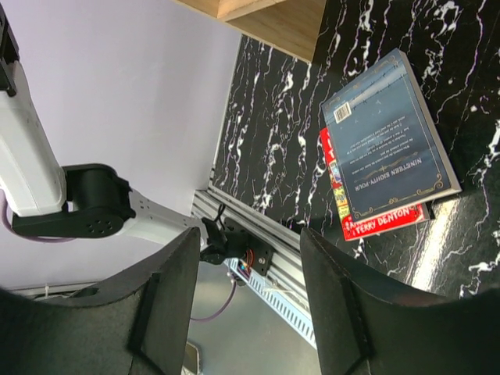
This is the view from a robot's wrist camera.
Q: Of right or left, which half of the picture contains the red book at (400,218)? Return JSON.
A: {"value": "right"}
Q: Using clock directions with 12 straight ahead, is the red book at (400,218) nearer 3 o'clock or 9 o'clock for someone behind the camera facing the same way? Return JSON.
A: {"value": "3 o'clock"}
